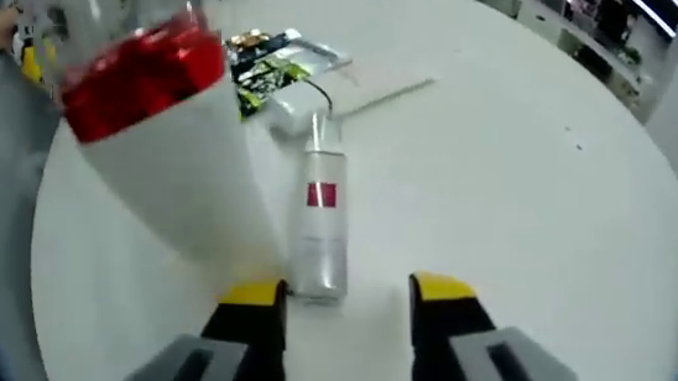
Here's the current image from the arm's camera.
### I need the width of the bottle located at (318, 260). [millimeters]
24

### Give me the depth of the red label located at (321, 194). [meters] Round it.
0.13

